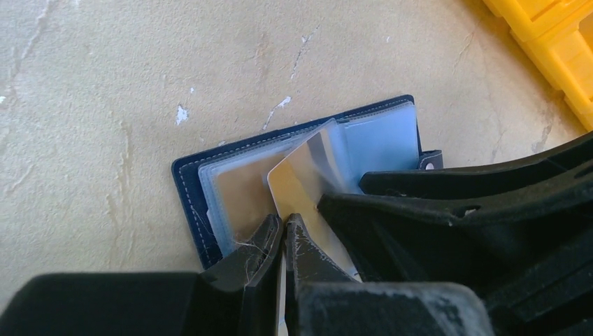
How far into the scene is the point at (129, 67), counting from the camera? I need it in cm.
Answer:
12.8
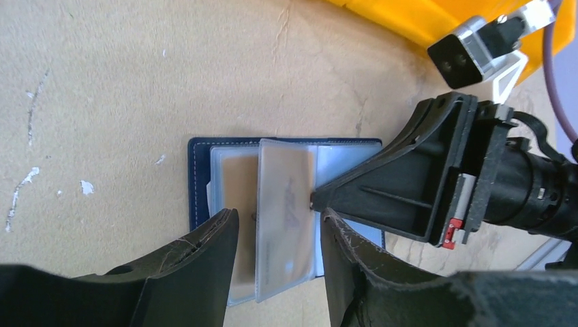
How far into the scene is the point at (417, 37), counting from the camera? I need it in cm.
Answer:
22.9
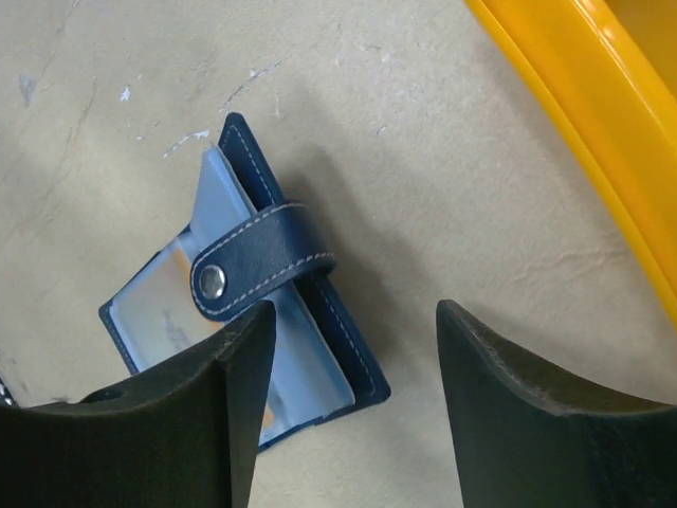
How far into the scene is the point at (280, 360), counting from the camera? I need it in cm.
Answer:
15.6
